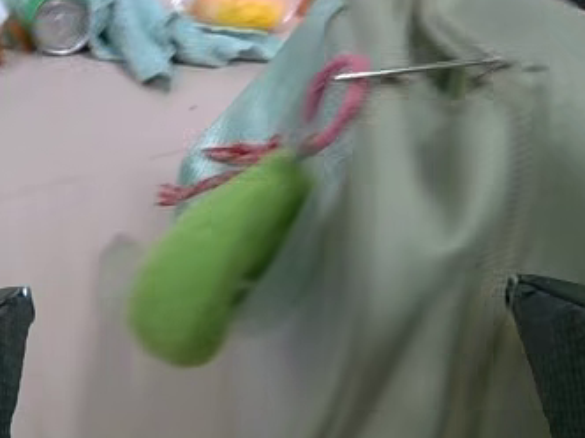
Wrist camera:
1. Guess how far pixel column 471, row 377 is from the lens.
Approx. 12.2 cm
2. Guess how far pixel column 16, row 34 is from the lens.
Approx. 57.8 cm
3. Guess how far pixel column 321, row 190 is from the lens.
Approx. 13.8 cm
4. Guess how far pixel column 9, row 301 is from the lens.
Approx. 9.2 cm
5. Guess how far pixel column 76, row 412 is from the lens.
Approx. 25.1 cm
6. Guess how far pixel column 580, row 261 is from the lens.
Approx. 11.8 cm
